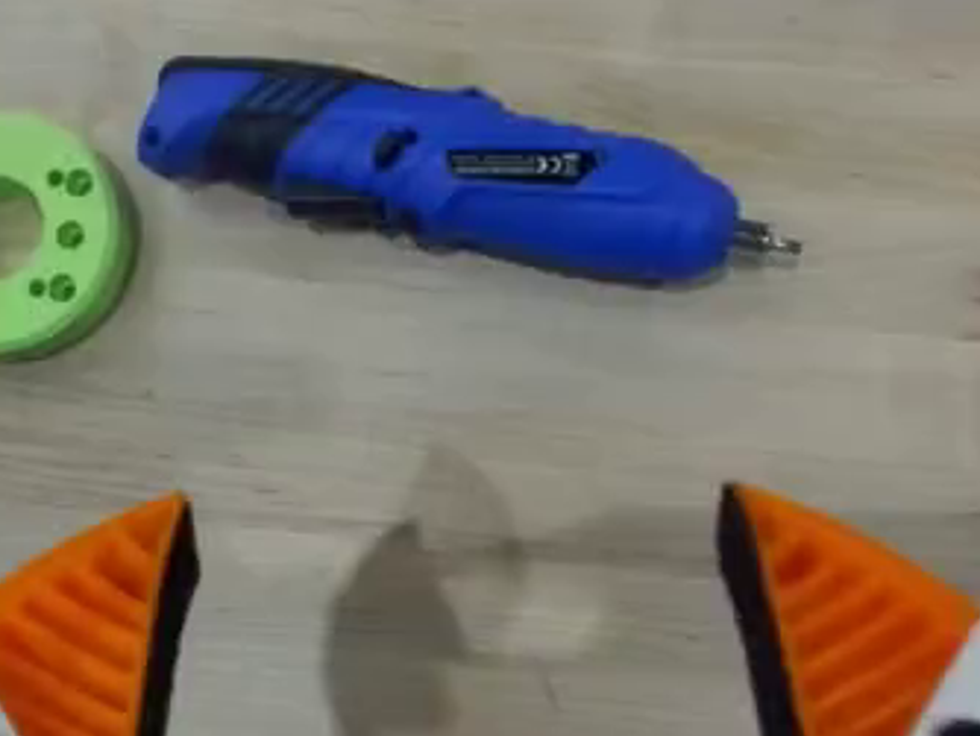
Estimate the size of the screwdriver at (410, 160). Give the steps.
Physical size ≈ 21.7 cm
Endpoints: (149, 112), (769, 226)
Size in pixels = √((769 − 149)² + (226 − 112)²) = 630 px
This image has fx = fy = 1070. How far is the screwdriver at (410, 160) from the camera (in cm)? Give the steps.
Distance from the camera = focal length × physical size ÷ size in pixels = 1070 × 21.7 ÷ 630 = 36.9 cm
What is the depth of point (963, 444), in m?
0.37
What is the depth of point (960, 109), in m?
0.38
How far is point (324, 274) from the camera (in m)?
0.39
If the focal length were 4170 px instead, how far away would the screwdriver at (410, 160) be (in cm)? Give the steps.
Distance from the camera = focal length × physical size ÷ size in pixels = 4170 × 21.7 ÷ 630 = 143.6 cm
